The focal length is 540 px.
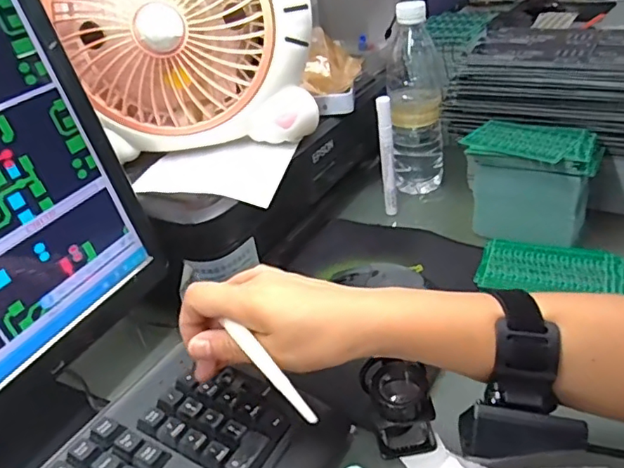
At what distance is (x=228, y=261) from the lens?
0.50 m

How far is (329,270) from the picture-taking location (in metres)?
0.58

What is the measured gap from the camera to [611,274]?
44.5cm

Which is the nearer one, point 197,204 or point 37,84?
point 37,84

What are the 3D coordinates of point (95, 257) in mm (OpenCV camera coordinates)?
(-170, 18, 440)

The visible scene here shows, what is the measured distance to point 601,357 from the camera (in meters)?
0.30

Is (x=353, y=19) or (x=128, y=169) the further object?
(x=353, y=19)

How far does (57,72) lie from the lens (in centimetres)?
40.7

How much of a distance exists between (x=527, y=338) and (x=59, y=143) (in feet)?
1.15

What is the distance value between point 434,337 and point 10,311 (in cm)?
28.6

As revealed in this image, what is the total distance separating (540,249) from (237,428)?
0.31m

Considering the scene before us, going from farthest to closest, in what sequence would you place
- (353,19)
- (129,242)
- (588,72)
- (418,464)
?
(353,19) > (588,72) > (129,242) > (418,464)

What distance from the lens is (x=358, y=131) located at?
70.5 cm

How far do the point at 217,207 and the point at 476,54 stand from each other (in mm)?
346

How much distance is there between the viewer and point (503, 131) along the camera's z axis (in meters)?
0.56

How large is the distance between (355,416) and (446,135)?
0.38 meters

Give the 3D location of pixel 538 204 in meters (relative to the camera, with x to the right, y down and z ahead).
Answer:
(0.230, -0.030, 0.535)

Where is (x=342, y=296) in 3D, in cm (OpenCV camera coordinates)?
(2.0, 3.9, 34.4)

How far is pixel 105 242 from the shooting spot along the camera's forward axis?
447mm

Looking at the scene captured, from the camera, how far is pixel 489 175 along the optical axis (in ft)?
1.80

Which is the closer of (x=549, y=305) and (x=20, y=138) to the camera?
(x=549, y=305)

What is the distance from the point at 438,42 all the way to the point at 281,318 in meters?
0.54

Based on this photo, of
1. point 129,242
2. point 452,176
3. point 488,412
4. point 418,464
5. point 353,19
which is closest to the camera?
point 488,412
